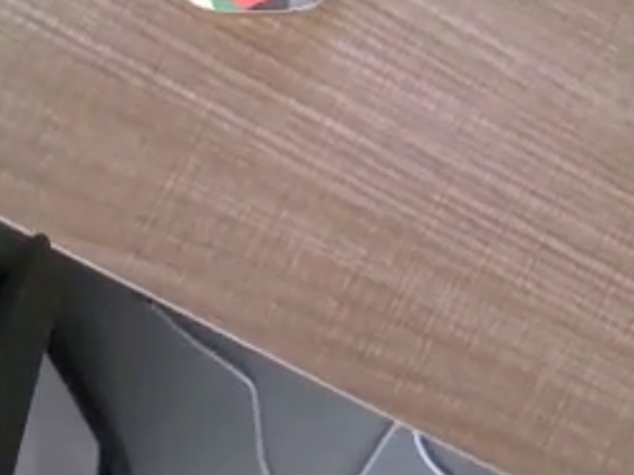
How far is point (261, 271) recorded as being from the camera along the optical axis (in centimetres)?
27.3

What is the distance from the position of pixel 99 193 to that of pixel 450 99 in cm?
12.1

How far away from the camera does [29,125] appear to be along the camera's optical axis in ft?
0.895

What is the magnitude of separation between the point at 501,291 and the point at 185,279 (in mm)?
105

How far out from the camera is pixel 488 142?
0.281m

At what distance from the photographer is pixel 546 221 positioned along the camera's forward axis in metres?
0.280

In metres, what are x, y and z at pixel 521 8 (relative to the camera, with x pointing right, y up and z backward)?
(0.068, 0.076, -0.283)

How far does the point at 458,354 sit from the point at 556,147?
0.254 ft

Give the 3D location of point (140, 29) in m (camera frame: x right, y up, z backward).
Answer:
(-0.058, 0.068, -0.277)

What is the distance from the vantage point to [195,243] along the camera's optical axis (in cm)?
27.3

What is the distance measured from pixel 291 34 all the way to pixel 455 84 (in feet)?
0.188

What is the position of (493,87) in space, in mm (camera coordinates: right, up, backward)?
(59, 50, -282)

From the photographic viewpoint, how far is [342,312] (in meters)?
0.274

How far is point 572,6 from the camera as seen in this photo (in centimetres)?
28.4

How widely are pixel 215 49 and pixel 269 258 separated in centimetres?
7.1

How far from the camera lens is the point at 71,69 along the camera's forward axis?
0.901ft

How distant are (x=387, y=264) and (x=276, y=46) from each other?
81mm

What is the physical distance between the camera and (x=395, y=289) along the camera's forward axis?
0.276 metres
